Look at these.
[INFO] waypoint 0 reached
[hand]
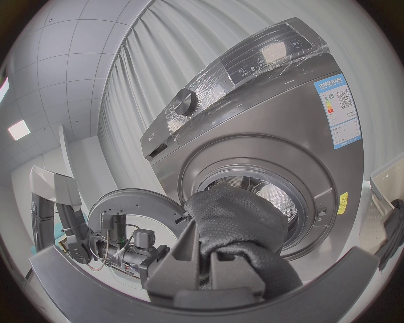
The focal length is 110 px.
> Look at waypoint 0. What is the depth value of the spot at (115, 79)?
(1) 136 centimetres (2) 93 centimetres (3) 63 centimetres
1
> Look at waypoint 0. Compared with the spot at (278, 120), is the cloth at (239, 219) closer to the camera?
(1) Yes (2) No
1
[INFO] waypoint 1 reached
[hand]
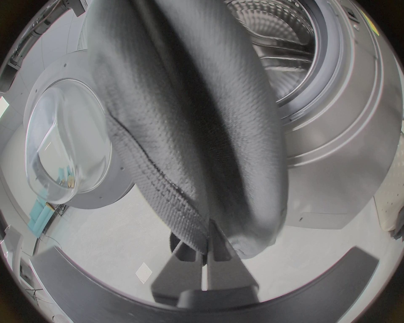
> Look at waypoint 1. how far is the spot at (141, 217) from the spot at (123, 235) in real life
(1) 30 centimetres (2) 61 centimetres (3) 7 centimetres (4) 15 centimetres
4
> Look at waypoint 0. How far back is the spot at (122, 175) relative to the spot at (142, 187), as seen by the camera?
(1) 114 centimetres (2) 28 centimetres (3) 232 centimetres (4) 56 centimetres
4
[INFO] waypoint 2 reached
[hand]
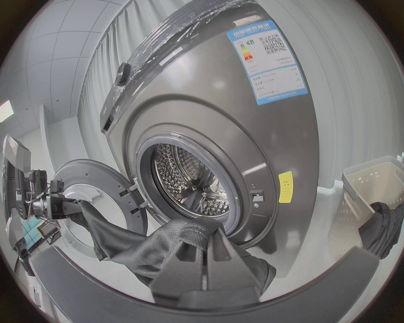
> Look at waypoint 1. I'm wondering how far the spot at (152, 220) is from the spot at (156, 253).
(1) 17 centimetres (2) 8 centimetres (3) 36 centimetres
1
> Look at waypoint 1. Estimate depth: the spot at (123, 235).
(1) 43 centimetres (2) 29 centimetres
1
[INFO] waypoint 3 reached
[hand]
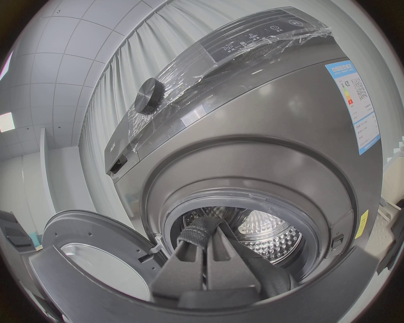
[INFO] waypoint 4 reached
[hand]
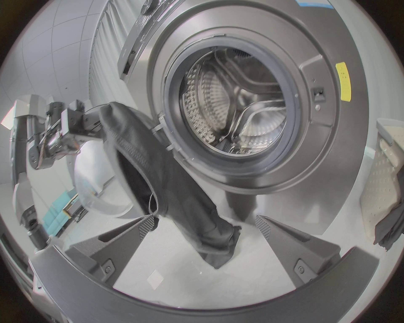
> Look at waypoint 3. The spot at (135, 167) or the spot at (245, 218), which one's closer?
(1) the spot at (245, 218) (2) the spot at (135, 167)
2
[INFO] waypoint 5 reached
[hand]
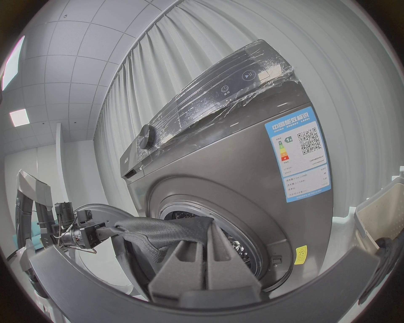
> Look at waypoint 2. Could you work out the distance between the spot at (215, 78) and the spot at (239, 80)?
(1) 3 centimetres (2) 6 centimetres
1
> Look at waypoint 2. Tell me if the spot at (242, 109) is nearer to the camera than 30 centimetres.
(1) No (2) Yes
2
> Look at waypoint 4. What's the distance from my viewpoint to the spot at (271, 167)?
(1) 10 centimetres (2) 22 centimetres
2
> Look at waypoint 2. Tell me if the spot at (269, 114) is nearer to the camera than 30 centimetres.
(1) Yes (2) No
1
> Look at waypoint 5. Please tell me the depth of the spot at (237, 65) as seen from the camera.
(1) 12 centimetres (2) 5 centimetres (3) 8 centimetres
1
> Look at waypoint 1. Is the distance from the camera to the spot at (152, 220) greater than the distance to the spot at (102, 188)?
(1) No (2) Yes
2
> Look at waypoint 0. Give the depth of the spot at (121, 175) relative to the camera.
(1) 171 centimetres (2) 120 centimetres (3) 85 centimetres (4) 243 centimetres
4
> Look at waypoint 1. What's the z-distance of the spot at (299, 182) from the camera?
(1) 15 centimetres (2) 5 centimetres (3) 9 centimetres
1
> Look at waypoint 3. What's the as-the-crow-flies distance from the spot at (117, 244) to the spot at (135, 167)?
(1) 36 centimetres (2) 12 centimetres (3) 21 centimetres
3
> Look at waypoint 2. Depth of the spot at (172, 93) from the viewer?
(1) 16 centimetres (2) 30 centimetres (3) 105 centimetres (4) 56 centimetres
1
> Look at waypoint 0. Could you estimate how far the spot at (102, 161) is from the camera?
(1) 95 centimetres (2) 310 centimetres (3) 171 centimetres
2
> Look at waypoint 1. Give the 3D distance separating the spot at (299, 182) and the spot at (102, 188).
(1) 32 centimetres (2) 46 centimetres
2
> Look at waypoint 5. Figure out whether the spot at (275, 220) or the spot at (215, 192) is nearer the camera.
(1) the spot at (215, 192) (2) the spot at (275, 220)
2
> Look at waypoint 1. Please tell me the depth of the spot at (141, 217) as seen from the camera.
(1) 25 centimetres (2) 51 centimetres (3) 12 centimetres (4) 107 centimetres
2
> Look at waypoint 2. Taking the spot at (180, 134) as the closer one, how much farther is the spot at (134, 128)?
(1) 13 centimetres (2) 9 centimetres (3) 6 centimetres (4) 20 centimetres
3
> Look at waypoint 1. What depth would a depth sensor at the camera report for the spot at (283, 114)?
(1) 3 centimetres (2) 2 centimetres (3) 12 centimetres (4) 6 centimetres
3
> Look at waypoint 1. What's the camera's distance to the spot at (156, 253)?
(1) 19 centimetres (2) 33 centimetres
2
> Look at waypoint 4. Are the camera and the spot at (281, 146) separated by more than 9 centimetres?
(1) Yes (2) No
1
